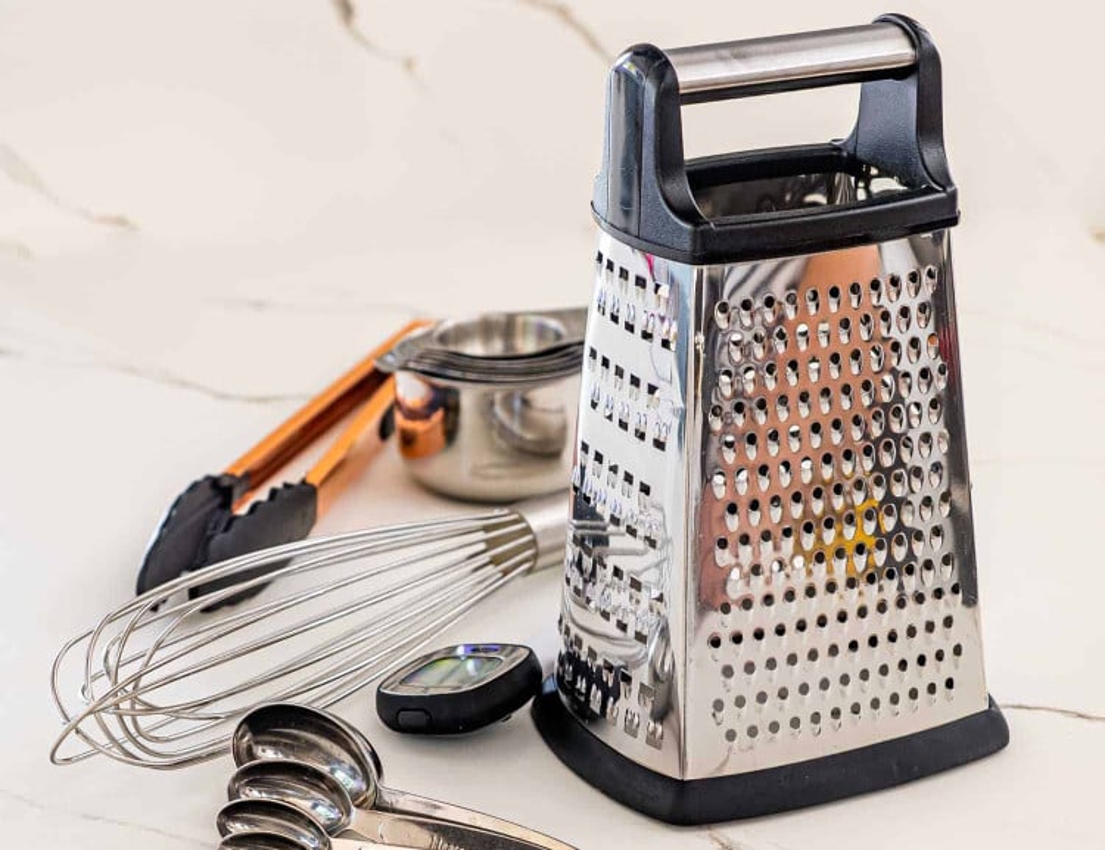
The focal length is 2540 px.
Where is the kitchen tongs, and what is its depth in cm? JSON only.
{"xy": [285, 503], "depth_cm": 90.2}
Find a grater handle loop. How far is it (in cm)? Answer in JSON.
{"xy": [791, 59], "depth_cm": 71.8}
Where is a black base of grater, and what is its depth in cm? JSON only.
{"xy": [771, 780], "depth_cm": 76.1}
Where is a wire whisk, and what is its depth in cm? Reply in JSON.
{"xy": [285, 632], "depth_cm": 81.2}
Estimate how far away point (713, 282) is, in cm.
71.2
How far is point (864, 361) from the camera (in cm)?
74.2
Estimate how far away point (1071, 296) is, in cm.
119.6
